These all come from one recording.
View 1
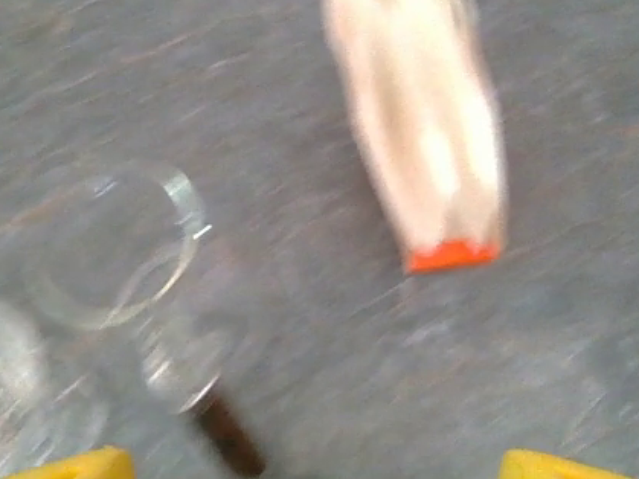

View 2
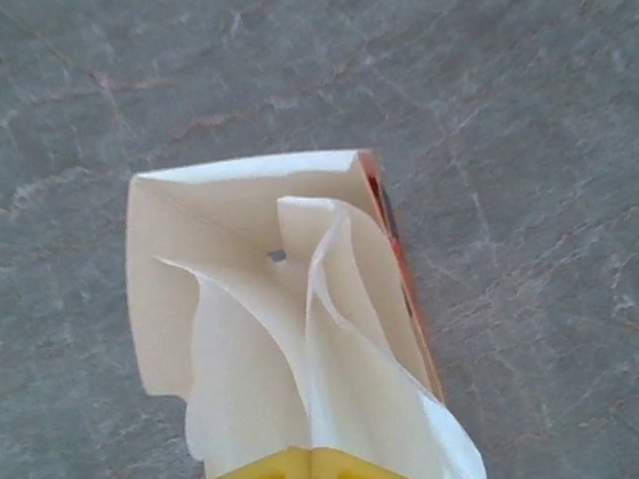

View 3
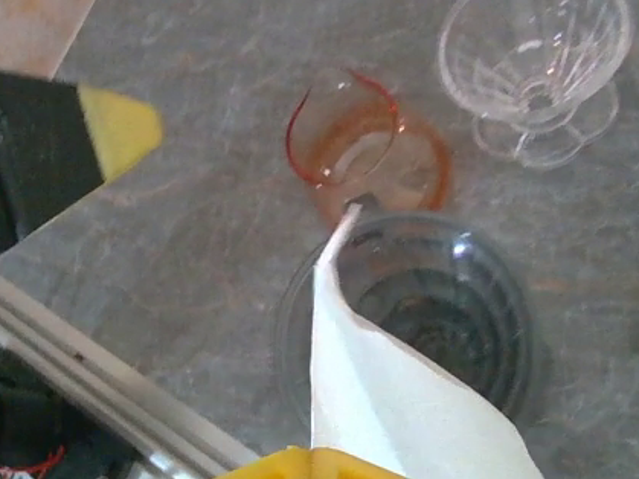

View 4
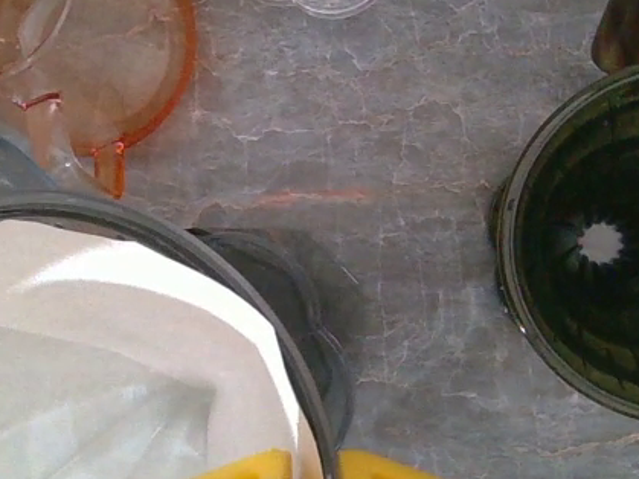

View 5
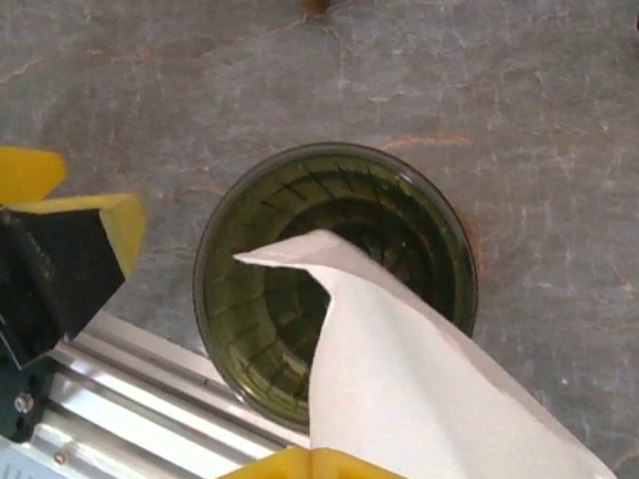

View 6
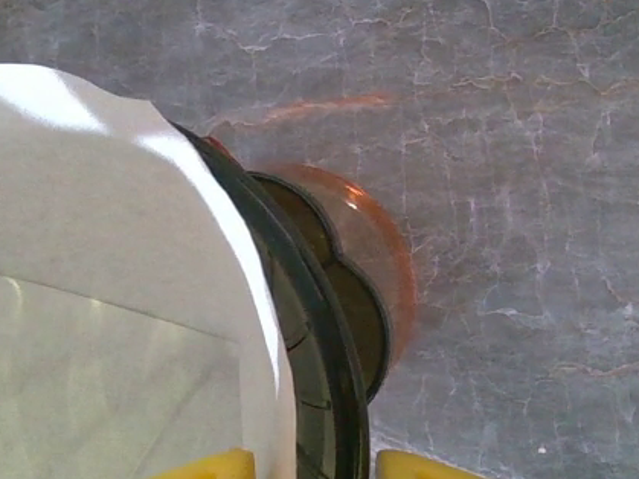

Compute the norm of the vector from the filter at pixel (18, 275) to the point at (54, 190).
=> 3.1 centimetres
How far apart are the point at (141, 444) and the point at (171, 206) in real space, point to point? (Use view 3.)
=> 20.1 centimetres
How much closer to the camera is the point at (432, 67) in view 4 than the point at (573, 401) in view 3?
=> 8.7 centimetres
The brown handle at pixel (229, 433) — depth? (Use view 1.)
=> 26.2 centimetres
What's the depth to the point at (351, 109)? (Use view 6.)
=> 24.7 centimetres
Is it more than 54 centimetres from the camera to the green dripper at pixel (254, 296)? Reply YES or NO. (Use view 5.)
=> NO
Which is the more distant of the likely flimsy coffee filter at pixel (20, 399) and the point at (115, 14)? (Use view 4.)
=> The point at (115, 14)
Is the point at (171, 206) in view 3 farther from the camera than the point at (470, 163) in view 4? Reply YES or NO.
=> YES
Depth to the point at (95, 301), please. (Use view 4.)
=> 10.0 centimetres
